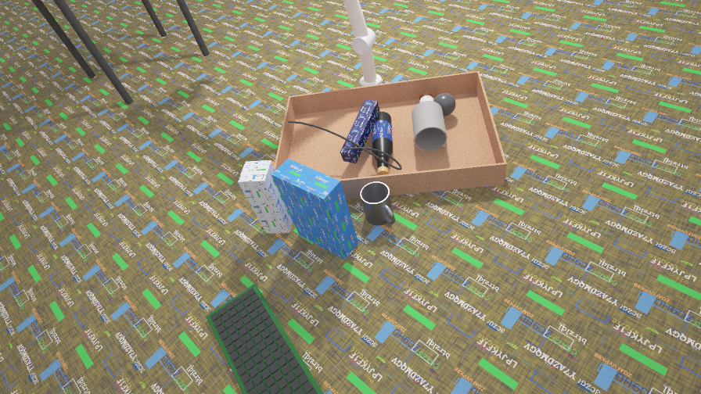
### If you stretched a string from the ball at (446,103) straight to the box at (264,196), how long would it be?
0.588 metres.

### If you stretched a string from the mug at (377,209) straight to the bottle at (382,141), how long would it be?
0.244 metres.

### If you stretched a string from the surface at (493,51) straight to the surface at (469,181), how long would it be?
0.640 metres.

